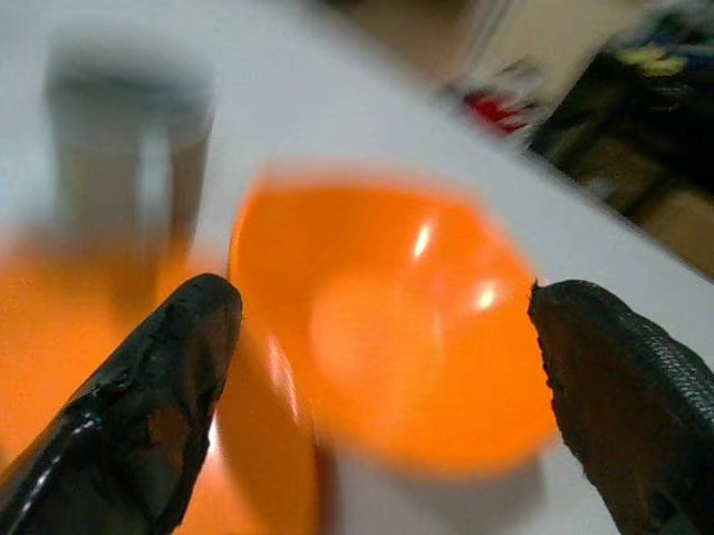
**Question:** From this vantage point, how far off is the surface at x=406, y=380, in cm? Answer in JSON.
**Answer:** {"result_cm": 26.2}

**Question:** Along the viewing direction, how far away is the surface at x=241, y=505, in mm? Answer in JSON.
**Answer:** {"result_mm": 187}

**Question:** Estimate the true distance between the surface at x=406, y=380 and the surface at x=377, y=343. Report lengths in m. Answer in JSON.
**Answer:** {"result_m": 0.028}

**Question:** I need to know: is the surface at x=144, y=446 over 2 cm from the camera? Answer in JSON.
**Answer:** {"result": true}

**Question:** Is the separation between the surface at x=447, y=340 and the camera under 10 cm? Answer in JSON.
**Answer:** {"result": false}

